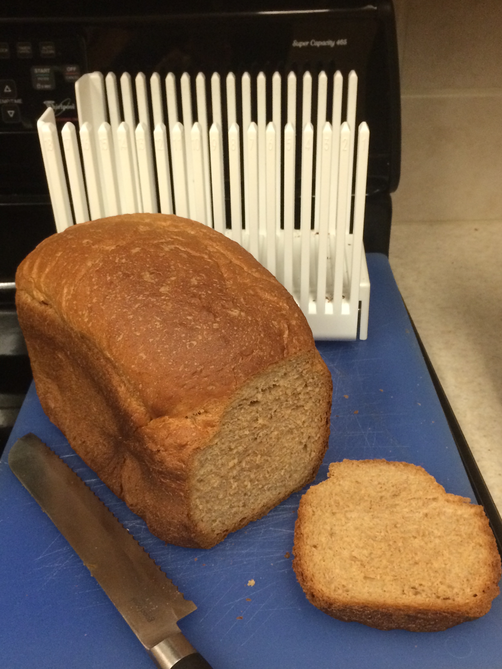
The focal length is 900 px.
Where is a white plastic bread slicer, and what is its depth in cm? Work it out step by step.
Pixel: (230, 176)
Opposite edges: (48, 109), (361, 227)
Span in the image = sqrt((361 - 48)**2 + (227 - 109)**2) = 335 px
True span ~ 20.5 cm
Distance from the camera = focal length * true span / span in the image = 900 * 20.5 / 335 = 55.1 cm
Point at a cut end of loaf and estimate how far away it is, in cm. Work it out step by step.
Pixel: (261, 447)
Opposite edges: (200, 542), (322, 362)
Span in the image = sqrt((322 - 200)**2 + (542 - 362)**2) = 217 px
True span ~ 11.3 cm
Distance from the camera = focal length * true span / span in the image = 900 * 11.3 / 217 = 46.9 cm
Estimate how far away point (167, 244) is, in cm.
48.5
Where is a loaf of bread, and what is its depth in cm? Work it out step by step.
Pixel: (174, 372)
Opposite edges: (61, 233), (281, 500)
Span in the image = sqrt((281 - 61)**2 + (500 - 233)**2) = 346 px
True span ~ 17.8 cm
Distance from the camera = focal length * true span / span in the image = 900 * 17.8 / 346 = 46.3 cm
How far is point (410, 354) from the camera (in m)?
0.579
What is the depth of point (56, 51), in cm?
57.6
